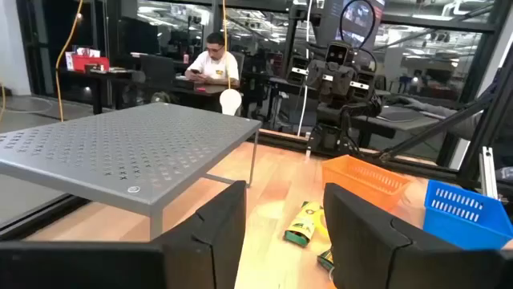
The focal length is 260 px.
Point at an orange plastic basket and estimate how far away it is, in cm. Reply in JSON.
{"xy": [385, 180], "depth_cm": 55.9}
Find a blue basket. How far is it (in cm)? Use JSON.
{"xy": [463, 229], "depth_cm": 39.4}
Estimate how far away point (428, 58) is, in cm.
245.1
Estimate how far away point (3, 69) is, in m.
3.250
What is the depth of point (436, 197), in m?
0.516
